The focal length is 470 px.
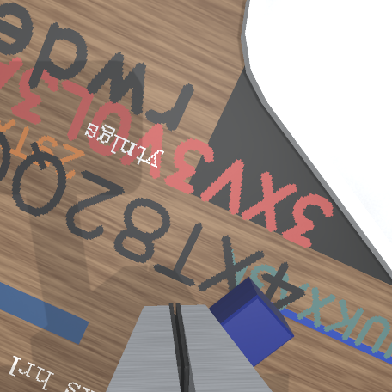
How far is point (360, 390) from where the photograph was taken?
0.761 ft

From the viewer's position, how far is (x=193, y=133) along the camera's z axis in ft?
0.68

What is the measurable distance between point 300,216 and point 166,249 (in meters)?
0.06

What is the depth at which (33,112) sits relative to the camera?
20.2cm

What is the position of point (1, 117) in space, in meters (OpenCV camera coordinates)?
(-0.086, -0.035, 0.202)

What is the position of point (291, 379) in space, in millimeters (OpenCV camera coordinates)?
(45, 87, 230)

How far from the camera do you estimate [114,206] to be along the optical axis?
0.21 m

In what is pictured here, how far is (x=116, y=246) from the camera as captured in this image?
0.21 metres

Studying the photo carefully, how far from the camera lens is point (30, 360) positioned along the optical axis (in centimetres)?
22.2

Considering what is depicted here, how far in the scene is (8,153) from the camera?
8.05 inches

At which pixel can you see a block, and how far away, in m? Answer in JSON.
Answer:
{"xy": [252, 321], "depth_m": 0.198}

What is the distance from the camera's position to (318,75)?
0.20 metres
